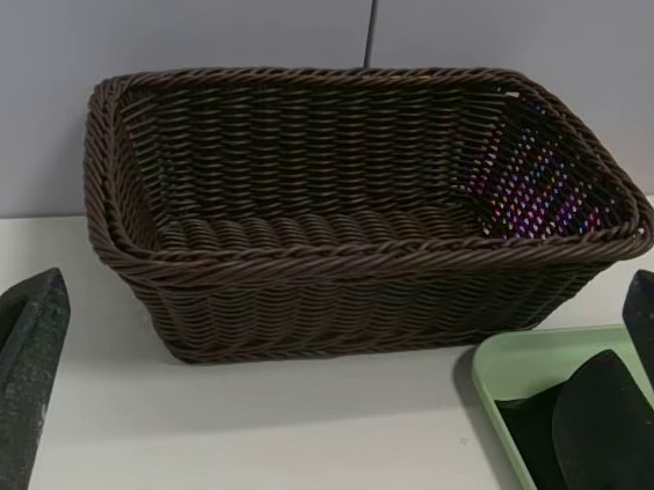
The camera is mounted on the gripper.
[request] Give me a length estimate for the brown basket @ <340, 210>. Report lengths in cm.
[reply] 29.6 centimeters.
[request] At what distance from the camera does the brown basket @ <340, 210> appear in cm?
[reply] 53.8 centimeters.
